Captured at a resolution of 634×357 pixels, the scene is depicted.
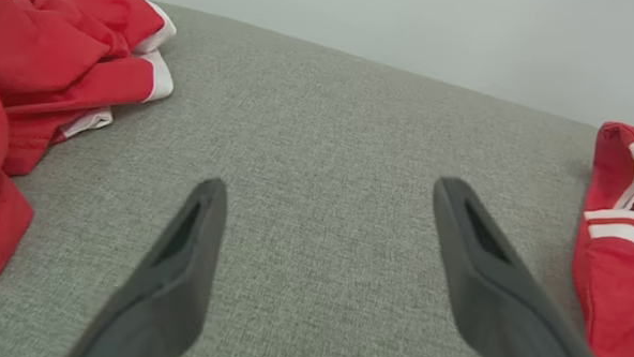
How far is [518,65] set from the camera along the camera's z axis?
564 millimetres

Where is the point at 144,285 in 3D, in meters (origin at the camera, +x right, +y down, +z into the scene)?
(-0.025, 0.016, 0.078)

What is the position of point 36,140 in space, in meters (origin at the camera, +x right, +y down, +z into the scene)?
(-0.125, -0.017, 0.233)

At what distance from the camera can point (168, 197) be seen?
0.230m

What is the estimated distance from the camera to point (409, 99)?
1.186 ft

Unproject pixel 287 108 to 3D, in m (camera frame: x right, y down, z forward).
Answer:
(-0.018, -0.041, 0.310)

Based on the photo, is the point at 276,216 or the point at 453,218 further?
the point at 276,216

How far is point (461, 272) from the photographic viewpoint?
87 mm

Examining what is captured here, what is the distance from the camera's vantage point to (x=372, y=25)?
1.869ft

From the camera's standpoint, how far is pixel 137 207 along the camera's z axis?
0.734 feet

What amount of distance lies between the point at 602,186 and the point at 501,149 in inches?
2.36

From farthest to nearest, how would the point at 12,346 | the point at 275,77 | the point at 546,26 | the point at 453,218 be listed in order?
the point at 546,26 > the point at 275,77 > the point at 12,346 > the point at 453,218

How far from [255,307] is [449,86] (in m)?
0.271

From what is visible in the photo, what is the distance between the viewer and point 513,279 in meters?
0.079

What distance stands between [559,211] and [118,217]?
220 mm

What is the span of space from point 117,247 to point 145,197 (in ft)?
0.095

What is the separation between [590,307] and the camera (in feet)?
0.622

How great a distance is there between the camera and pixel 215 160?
0.842ft

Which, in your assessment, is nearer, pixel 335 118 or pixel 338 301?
pixel 338 301

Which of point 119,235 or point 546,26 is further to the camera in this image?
point 546,26

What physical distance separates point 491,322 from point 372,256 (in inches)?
5.76

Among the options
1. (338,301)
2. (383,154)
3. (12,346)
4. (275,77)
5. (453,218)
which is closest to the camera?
(453,218)

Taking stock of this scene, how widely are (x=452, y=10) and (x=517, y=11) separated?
0.219 ft
